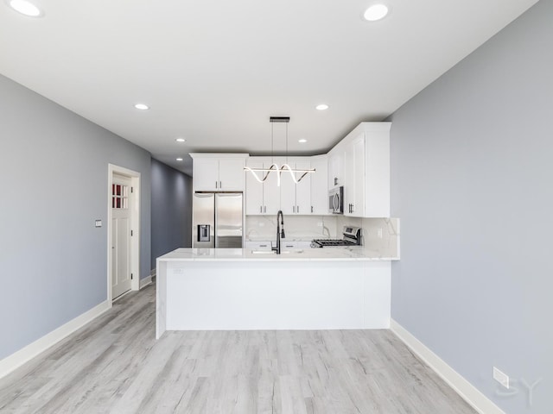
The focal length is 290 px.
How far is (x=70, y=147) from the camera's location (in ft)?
10.9

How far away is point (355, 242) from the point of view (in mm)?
4543

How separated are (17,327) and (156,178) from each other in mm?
4115

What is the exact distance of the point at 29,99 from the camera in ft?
8.90

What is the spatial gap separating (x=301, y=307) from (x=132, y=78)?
2878mm

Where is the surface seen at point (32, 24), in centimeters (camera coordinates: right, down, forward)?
(-150, -112, 178)

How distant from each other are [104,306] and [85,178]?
70.4 inches

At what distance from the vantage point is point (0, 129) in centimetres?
242

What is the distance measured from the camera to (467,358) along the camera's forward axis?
2143 mm

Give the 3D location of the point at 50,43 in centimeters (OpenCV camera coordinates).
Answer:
(-154, -111, 197)

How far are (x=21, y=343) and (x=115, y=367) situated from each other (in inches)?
34.9

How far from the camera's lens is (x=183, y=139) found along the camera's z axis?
447cm

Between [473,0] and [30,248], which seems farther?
[30,248]

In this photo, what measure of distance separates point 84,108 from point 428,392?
424 centimetres

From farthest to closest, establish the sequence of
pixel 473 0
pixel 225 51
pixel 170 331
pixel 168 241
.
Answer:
1. pixel 168 241
2. pixel 170 331
3. pixel 225 51
4. pixel 473 0

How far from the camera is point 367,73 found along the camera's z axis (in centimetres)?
240

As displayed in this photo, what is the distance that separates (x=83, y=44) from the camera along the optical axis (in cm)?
198

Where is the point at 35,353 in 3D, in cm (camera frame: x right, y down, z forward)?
(-229, 139, 276)

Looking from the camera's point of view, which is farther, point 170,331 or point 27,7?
point 170,331

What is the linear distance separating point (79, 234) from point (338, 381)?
128 inches

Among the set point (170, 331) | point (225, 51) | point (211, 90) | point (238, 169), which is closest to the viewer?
point (225, 51)

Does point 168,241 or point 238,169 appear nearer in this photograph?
point 238,169

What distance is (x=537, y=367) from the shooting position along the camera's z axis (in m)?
1.60
